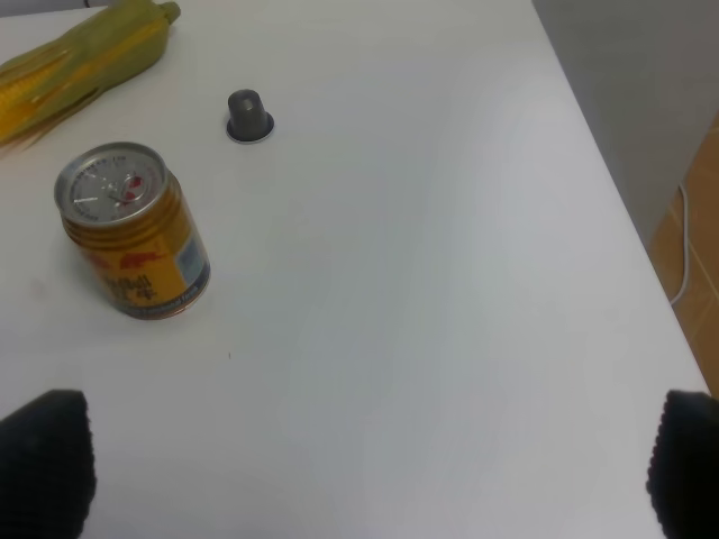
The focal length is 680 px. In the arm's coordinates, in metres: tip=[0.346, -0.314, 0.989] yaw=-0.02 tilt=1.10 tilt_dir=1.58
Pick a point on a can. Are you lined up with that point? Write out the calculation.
Can: at (133, 231)
Going straight down, the gripper lands: below the image
Error right in the image ≈ -0.123 m
Error up in the image ≈ 0.198 m
Image right, in the arm's axes = (cos(yaw), sin(yaw)) = (cos(-0.02), sin(-0.02)) = (1.000, -0.020)
Image up, in the arm's axes = (-sin(yaw), cos(yaw)) = (0.020, 1.000)
Move = error right × image right + error up × image up = -0.123 × (1.000, -0.020) + 0.198 × (0.020, 1.000) = (-0.119, 0.200) m
Goal = tip + move = (0.346, -0.314) + (-0.119, 0.200) = (0.227, -0.114) m
Length of the move = √((-0.119)² + 0.200²) = 0.233 m
Lined up (within 0.02 m)? 0.233 ≥ 0.02, so no
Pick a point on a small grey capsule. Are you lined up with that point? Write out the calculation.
Small grey capsule: at (248, 117)
Going straight down, the gripper lands: below the image
Error right in the image ≈ -0.085 m
Error up in the image ≈ 0.361 m
Image right, in the arm's axes = (cos(yaw), sin(yaw)) = (cos(-0.02), sin(-0.02)) = (1.000, -0.020)
Image up, in the arm's axes = (-sin(yaw), cos(yaw)) = (0.020, 1.000)
Move = error right × image right + error up × image up = -0.085 × (1.000, -0.020) + 0.361 × (0.020, 1.000) = (-0.078, 0.363) m
Goal = tip + move = (0.346, -0.314) + (-0.078, 0.363) = (0.268, 0.049) m
Length of the move = √((-0.078)² + 0.363²) = 0.371 m
Lined up (within 0.02 m)? 0.371 ≥ 0.02, so no
